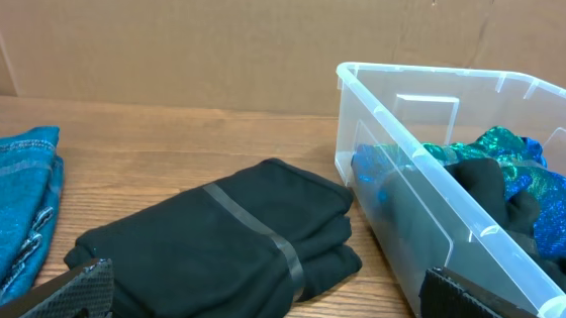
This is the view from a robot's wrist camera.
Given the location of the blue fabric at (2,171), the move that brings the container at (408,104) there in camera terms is 459 millimeters to the left, 89 millimeters down and 125 millimeters back.
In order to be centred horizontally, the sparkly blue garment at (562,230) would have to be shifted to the left.
